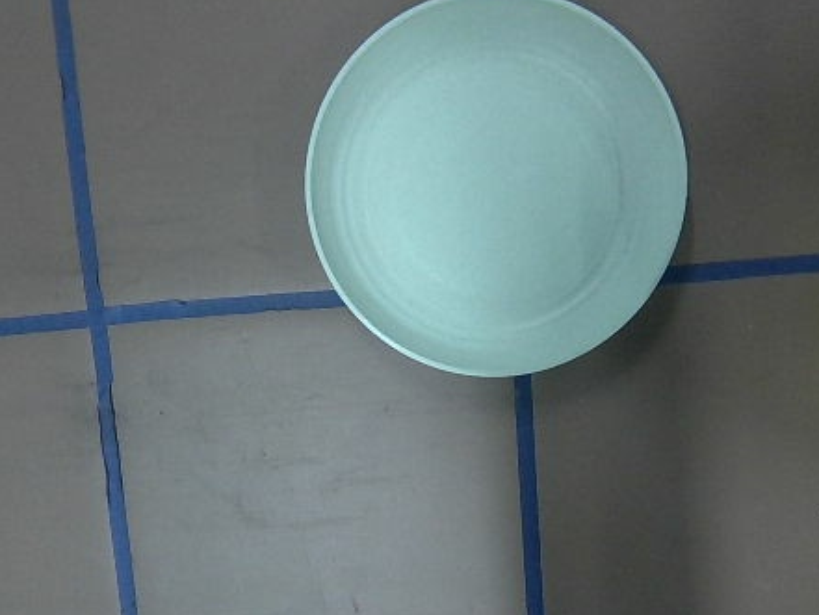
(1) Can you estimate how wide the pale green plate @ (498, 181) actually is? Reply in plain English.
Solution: The breadth of the pale green plate @ (498, 181) is about 19.9 cm.
